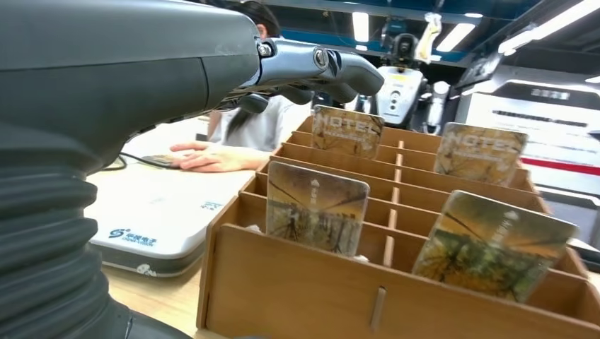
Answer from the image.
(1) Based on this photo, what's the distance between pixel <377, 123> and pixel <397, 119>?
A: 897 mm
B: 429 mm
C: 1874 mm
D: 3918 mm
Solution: C: 1874 mm
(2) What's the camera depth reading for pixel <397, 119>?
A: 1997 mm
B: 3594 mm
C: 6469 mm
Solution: A: 1997 mm
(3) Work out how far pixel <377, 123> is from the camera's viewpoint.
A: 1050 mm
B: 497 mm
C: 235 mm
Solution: C: 235 mm
